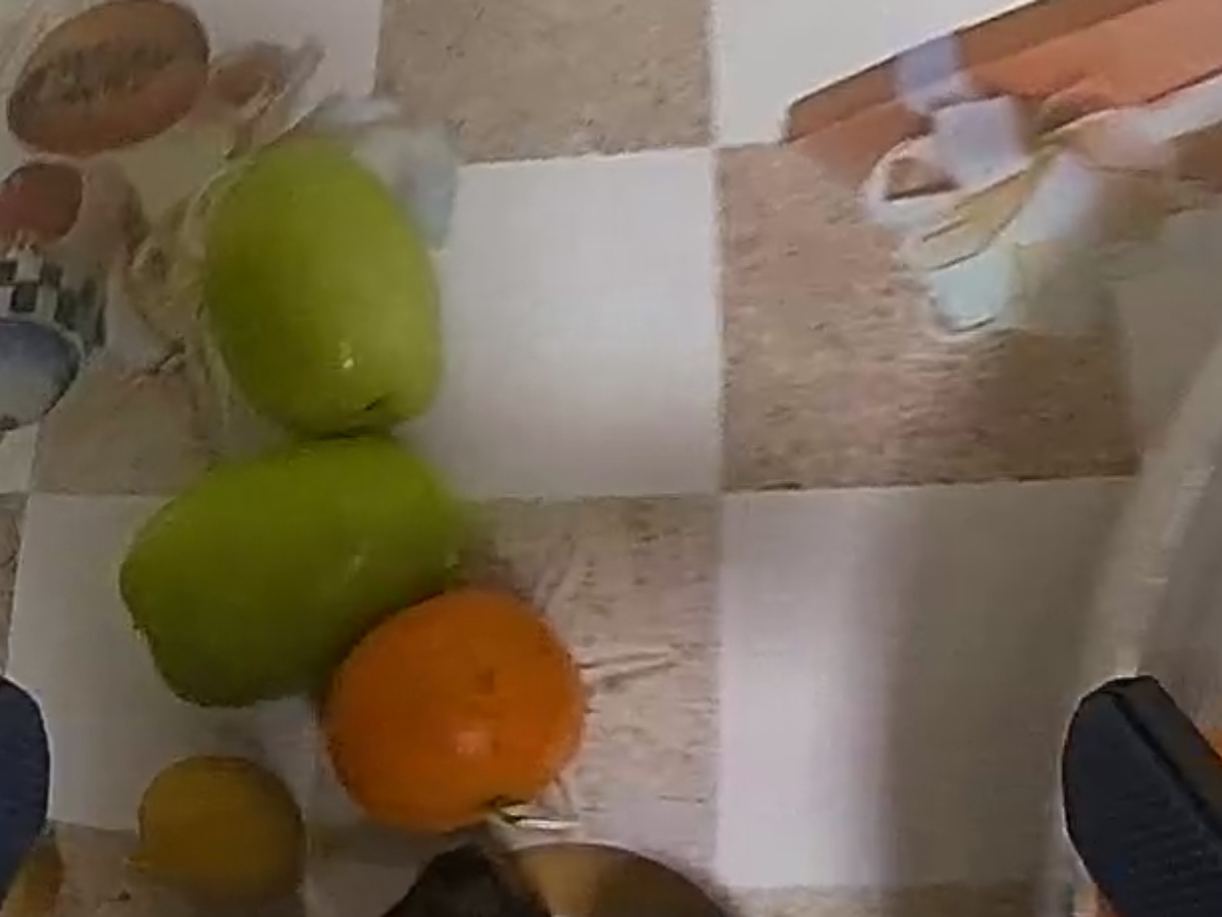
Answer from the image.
In reality, the round orange fruit at (456, 710) is 4 cm wide.
